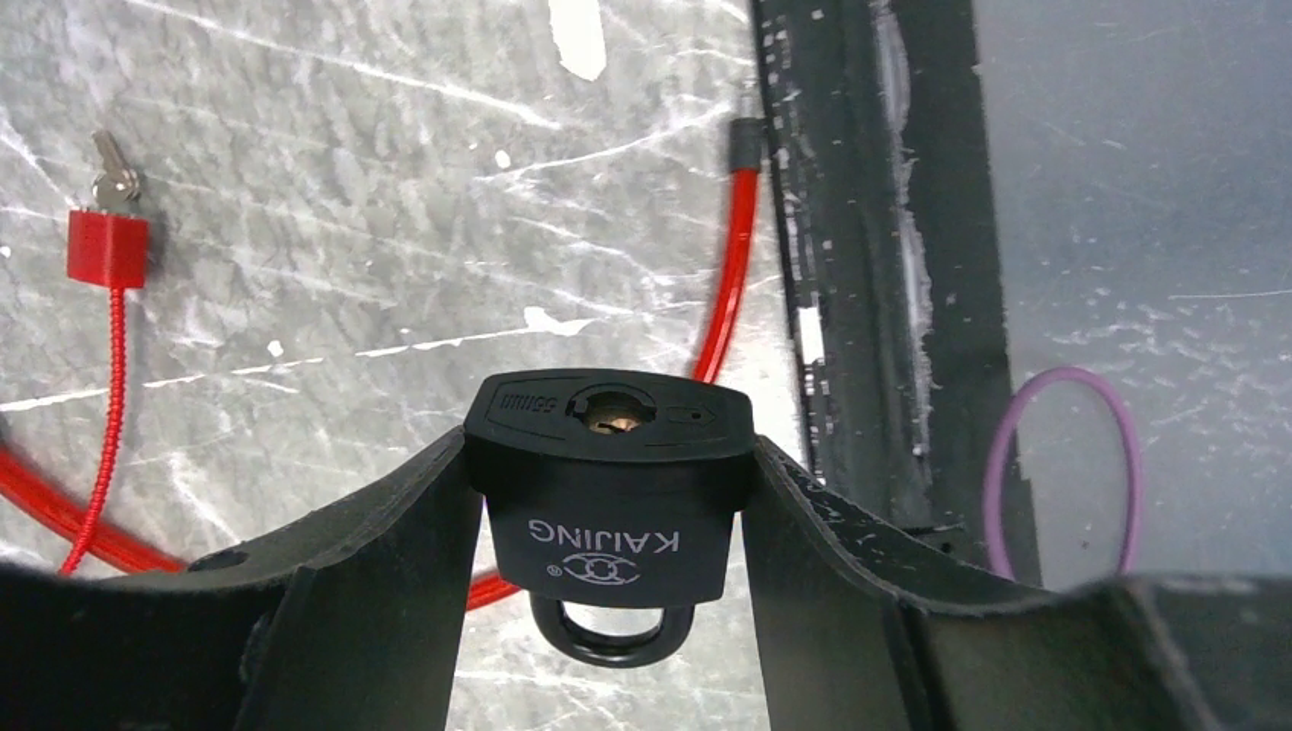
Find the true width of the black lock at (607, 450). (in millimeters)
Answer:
49 millimeters
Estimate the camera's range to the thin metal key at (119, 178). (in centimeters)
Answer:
30 centimeters
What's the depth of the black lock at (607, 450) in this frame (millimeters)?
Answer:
121 millimeters
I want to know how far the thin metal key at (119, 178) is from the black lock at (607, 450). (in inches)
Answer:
12 inches
